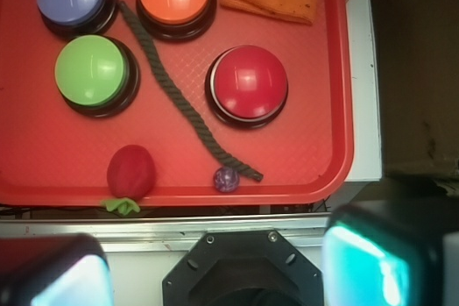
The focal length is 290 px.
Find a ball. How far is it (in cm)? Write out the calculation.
Pixel: (226, 179)
Edges: (214, 179), (239, 179)
Apparent size = 239 − 214 = 25 px
Actual size ≈ 2.5 cm
Distance from the camera = focal length × actual size / apparent size = 290 × 2.5 / 25 = 29.0 cm
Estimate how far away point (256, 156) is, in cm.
30.6
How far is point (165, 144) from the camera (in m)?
0.304
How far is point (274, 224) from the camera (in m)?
0.288
